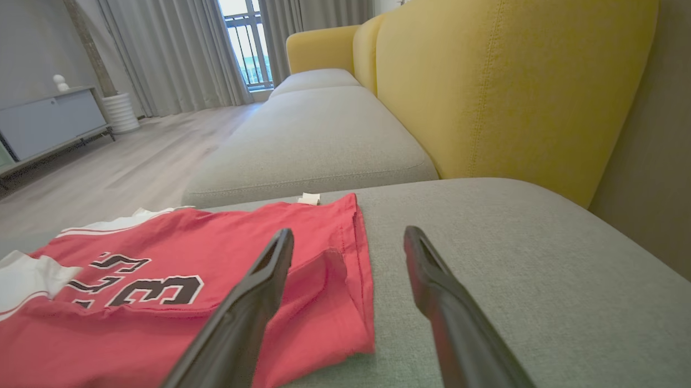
please estimate depth for the spot at (x=580, y=149)
0.49 m

Tell me if the spot at (x=129, y=119) is beyond 1 m from the camera.
Yep

Calculate the distance from the spot at (x=195, y=101) to the spot at (x=90, y=218).
2.64 m

the spot at (x=90, y=218) or the spot at (x=554, y=373) nearer to camera
The spot at (x=554, y=373)

Any idea how far the spot at (x=129, y=119) is from the spot at (x=580, y=149)?
3.53 m

Depth of the spot at (x=195, y=101) from the viewer?
3.44 m

Which one is closer up, the spot at (x=326, y=85) or the spot at (x=163, y=93)?
The spot at (x=326, y=85)

